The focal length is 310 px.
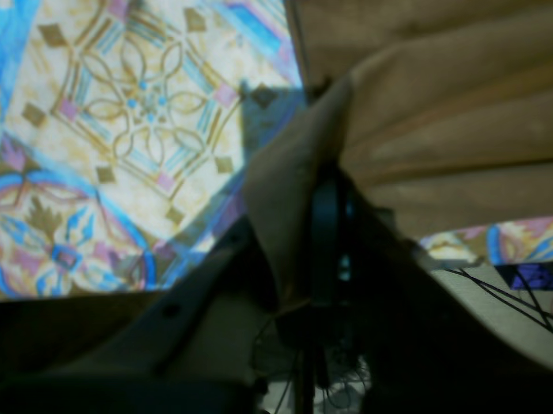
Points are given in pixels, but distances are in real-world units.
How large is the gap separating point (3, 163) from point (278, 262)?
0.433 feet

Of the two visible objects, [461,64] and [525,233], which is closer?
[461,64]

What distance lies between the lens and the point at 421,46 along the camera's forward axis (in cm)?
9.8

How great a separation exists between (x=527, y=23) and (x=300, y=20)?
0.244 feet

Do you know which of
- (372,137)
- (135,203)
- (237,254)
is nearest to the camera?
(237,254)

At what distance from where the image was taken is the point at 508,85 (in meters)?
0.098

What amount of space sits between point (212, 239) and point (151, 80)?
0.229 ft

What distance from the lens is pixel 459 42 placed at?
0.096 metres

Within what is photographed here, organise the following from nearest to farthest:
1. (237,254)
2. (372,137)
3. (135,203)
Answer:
(237,254)
(372,137)
(135,203)

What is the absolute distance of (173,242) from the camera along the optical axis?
0.505 ft

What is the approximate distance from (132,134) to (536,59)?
0.489 ft

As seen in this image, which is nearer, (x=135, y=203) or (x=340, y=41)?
(x=340, y=41)

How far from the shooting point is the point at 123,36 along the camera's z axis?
118mm

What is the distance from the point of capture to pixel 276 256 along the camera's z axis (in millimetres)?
96

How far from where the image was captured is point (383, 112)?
10.7 centimetres

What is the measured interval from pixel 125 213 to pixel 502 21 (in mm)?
164

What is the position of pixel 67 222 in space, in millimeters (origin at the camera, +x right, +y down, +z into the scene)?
(-95, 7, 157)

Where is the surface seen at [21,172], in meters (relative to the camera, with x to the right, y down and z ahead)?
(-0.109, -0.015, 0.149)

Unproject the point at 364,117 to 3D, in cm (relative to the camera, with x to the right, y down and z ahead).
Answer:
(3.1, -3.2, 10.7)

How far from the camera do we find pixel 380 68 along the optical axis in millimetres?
101

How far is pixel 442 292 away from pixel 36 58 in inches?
6.16

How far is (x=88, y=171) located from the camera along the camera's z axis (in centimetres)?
14.4

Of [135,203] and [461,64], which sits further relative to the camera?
[135,203]
